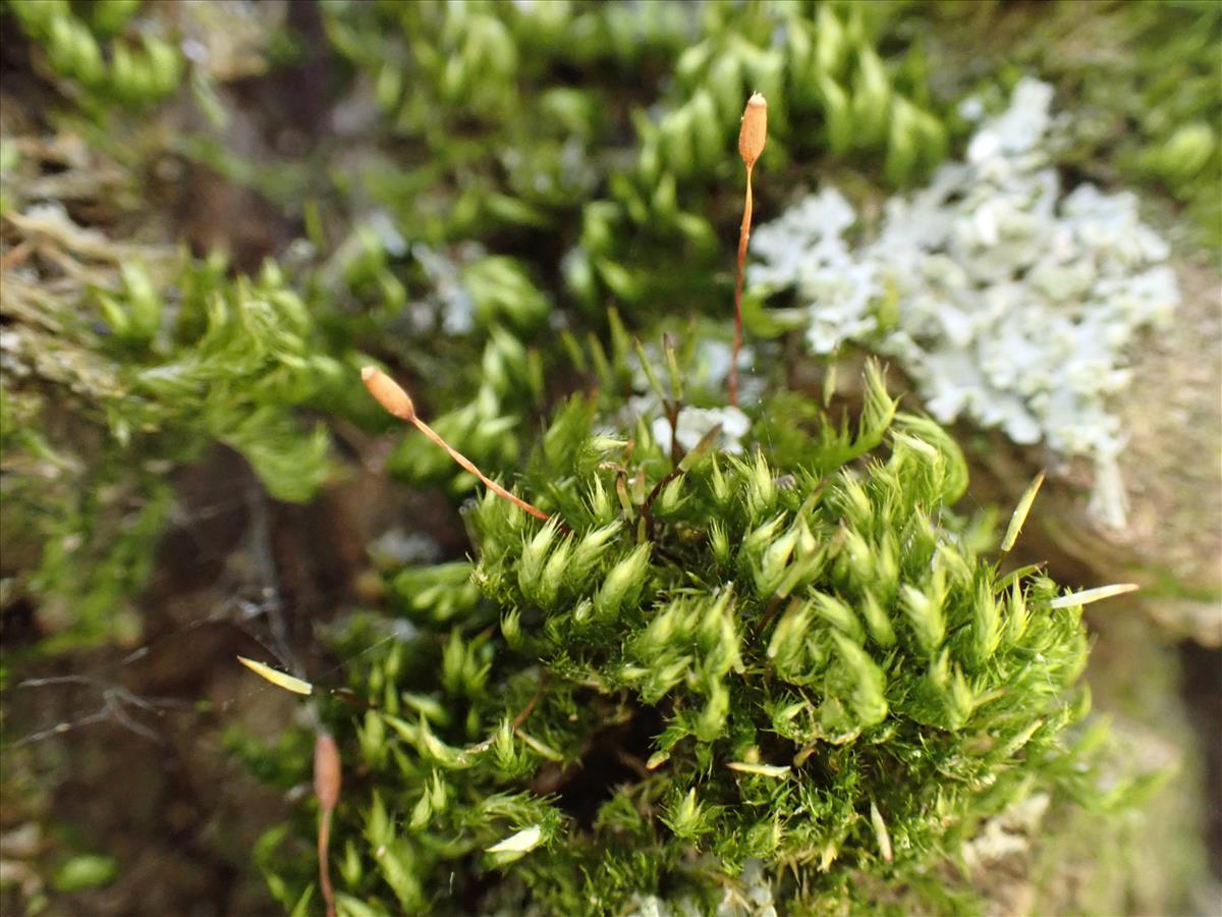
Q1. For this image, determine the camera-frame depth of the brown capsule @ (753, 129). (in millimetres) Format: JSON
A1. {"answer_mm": 30}

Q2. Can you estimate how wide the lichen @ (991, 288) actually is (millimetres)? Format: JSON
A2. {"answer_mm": 12}

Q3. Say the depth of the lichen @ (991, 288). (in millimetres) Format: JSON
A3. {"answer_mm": 39}

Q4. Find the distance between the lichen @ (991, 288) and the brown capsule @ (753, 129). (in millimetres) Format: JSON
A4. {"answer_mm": 14}

